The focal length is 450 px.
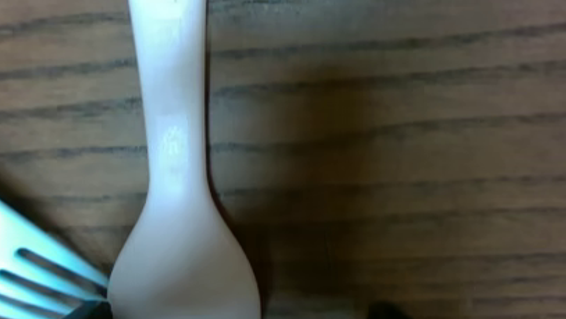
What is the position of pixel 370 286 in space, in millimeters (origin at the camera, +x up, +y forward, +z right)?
(-29, 104, 19)

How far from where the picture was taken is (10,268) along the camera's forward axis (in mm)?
89

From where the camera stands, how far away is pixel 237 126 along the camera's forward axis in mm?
96

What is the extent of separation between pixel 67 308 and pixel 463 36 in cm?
10.3

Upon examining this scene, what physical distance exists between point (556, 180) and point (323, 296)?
0.055m

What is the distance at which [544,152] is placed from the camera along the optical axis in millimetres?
100

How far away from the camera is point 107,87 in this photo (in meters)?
0.093

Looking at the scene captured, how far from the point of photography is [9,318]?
9.4cm

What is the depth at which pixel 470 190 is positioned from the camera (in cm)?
10.1

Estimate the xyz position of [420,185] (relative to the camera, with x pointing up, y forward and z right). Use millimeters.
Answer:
(-6, 100, 29)

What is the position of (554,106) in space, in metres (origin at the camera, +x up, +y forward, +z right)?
(0.011, 0.099, 0.055)

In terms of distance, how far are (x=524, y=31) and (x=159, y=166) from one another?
0.259ft

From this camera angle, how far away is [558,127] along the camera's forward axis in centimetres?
9.9

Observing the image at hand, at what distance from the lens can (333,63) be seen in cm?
9.5

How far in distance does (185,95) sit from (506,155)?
68mm

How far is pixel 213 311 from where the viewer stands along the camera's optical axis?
9.7 cm

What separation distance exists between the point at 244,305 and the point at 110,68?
59mm

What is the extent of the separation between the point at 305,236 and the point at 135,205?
38mm
